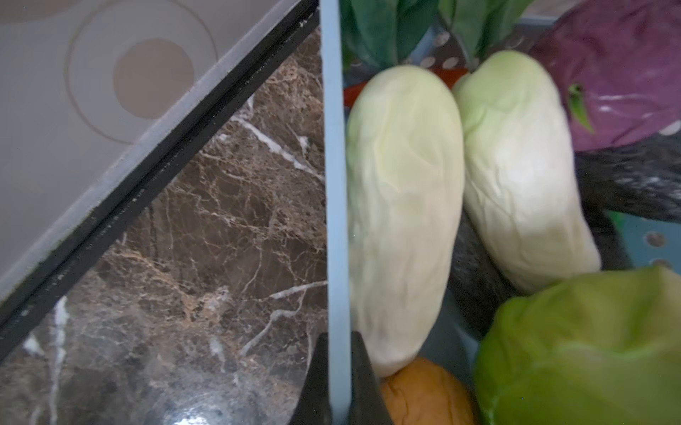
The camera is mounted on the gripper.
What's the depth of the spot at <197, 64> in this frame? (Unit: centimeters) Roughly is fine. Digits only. 19
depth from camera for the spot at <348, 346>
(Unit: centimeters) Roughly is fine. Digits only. 7
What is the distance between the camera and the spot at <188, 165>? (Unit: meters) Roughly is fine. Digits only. 0.15
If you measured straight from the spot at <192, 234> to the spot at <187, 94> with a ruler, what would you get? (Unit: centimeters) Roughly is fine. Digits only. 12
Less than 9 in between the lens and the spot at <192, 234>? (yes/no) Yes.
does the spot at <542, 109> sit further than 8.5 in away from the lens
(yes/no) No.
